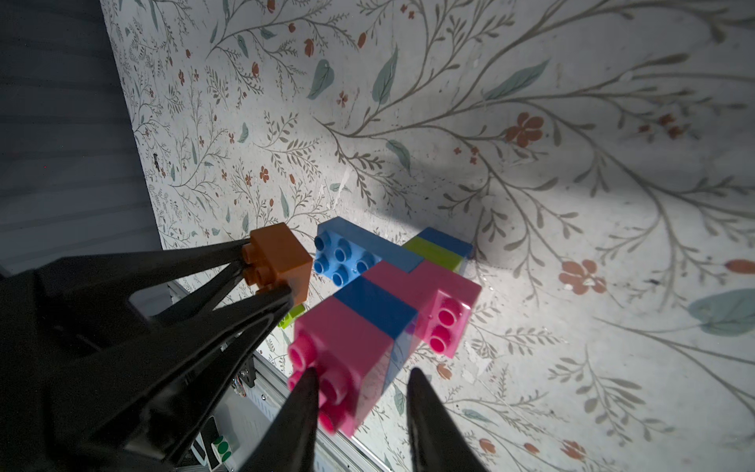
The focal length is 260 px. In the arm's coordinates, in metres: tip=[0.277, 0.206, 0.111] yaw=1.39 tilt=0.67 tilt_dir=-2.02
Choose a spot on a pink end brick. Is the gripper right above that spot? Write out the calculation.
Pink end brick: at (431, 289)
Spot straight below the gripper: (368, 381)
Error right in the picture ≈ 0.002 m
Error up in the picture ≈ 0.017 m
Picture right, in the arm's axes = (cos(yaw), sin(yaw)) = (cos(1.39), sin(1.39)) = (0.180, 0.984)
Picture up, in the arm's axes = (-sin(yaw), cos(yaw)) = (-0.984, 0.180)
Move = error right × picture right + error up × picture up = 0.002 × (0.180, 0.984) + 0.017 × (-0.984, 0.180) = (-0.016, 0.005) m
Goal = tip + move = (0.277, 0.206) + (-0.016, 0.005) = (0.261, 0.211) m
Length of the move = √((-0.016)² + 0.005²) = 0.017 m
Lined up (within 0.02 m)? 0.017 < 0.02, so yes
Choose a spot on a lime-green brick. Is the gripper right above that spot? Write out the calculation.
Lime-green brick: at (423, 248)
Spot straight below the gripper: (368, 381)
Error right in the picture ≈ -0.018 m (measured in the arm's xy plane; from this camera angle, the point appears right of the landing spot)
Error up in the picture ≈ 0.022 m
Picture right, in the arm's axes = (cos(yaw), sin(yaw)) = (cos(1.39), sin(1.39)) = (0.180, 0.984)
Picture up, in the arm's axes = (-sin(yaw), cos(yaw)) = (-0.984, 0.180)
Move = error right × picture right + error up × picture up = -0.018 × (0.180, 0.984) + 0.022 × (-0.984, 0.180) = (-0.025, -0.014) m
Goal = tip + move = (0.277, 0.206) + (-0.025, -0.014) = (0.252, 0.192) m
Length of the move = √((-0.025)² + (-0.014)²) = 0.029 m
Lined up (within 0.02 m)? 0.029 ≥ 0.02, so no
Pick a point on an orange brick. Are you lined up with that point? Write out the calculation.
Orange brick: at (279, 259)
Spot straight below the gripper: (368, 381)
Error right in the picture ≈ -0.060 m
Error up in the picture ≈ 0.027 m
Picture right, in the arm's axes = (cos(yaw), sin(yaw)) = (cos(1.39), sin(1.39)) = (0.180, 0.984)
Picture up, in the arm's axes = (-sin(yaw), cos(yaw)) = (-0.984, 0.180)
Move = error right × picture right + error up × picture up = -0.060 × (0.180, 0.984) + 0.027 × (-0.984, 0.180) = (-0.037, -0.054) m
Goal = tip + move = (0.277, 0.206) + (-0.037, -0.054) = (0.240, 0.152) m
Length of the move = √((-0.037)² + (-0.054)²) = 0.065 m
Lined up (within 0.02 m)? 0.065 ≥ 0.02, so no
